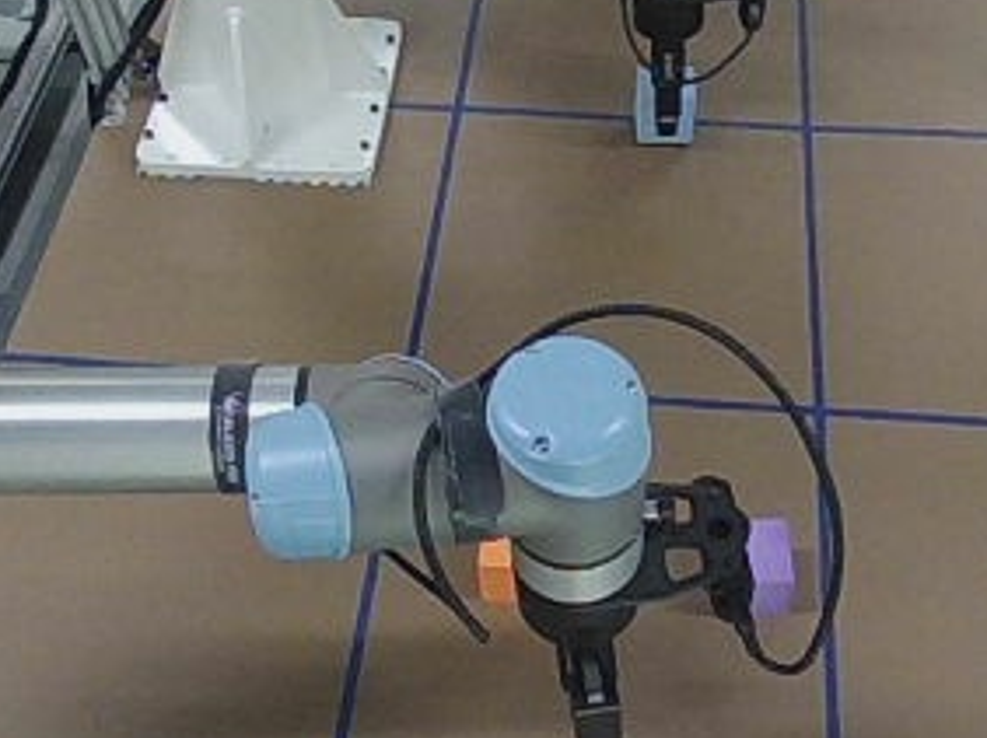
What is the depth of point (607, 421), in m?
0.592
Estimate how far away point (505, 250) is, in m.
1.351
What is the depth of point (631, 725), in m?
1.053
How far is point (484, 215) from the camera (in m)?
1.383
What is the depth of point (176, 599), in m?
1.117
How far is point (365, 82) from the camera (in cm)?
145.5
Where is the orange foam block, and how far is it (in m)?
(498, 589), 1.099 m
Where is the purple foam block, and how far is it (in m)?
(775, 592), 1.081 m
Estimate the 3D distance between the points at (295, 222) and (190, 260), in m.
0.116
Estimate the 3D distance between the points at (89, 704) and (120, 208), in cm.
57.4
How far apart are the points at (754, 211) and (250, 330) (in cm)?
54.2
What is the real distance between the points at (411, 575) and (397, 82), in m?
0.646
